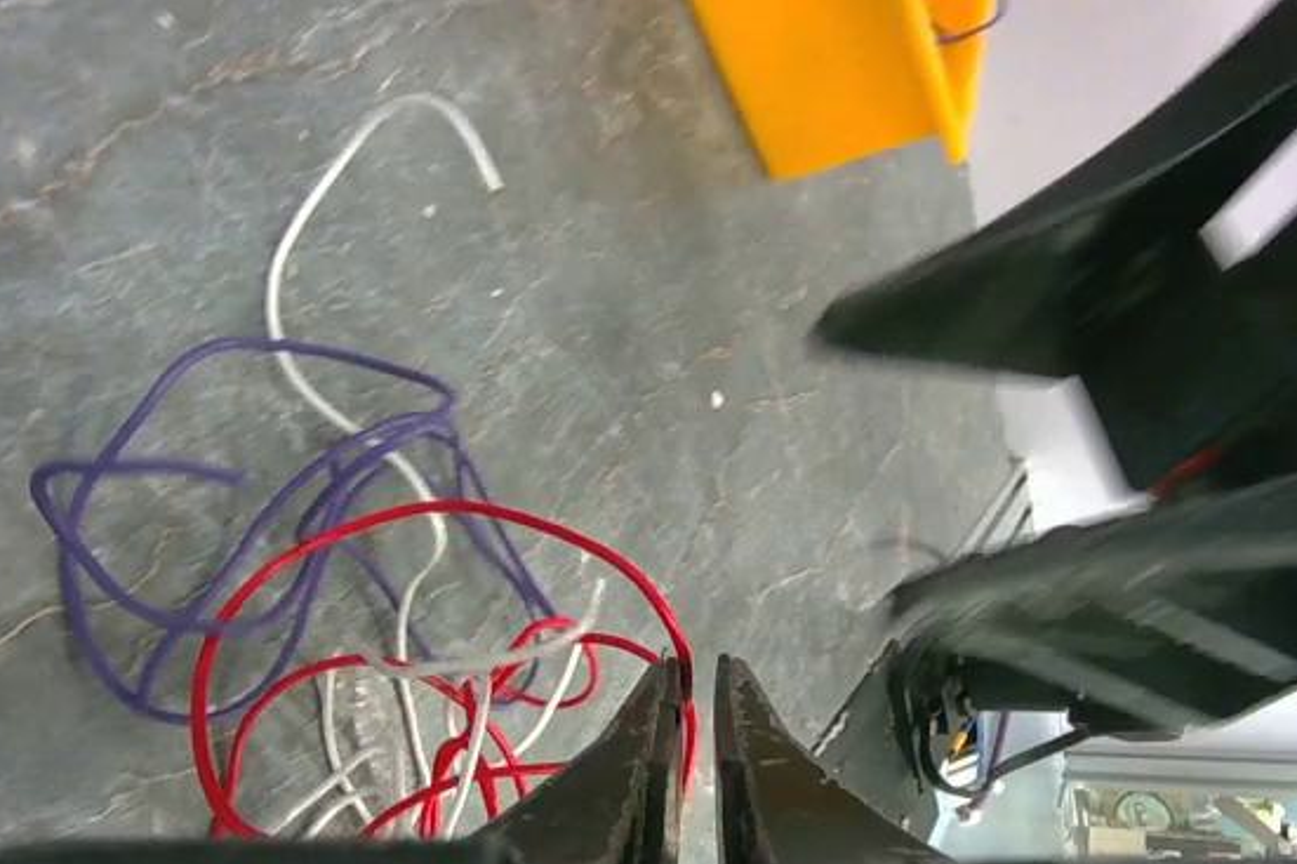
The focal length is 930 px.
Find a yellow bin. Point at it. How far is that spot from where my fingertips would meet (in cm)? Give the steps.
Where the fingertips would meet: pixel (694, 686), depth ≈ 14.9 cm
Yellow bin: pixel (839, 81), depth ≈ 33.9 cm
Ahead = object depth − fingertip depth = 33.9 − 14.9 = 19.0 cm
Right of the fingertips ≈ 5.0 cm
Down from the fingertips ≈ -19.8 cm
Total distance = √(ahead² + right² + down²) = √(19.0² + 5.0² + (-19.8)²) = 27.9 cm
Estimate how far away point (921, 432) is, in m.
0.544
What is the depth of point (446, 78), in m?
0.223
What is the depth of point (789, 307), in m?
0.391
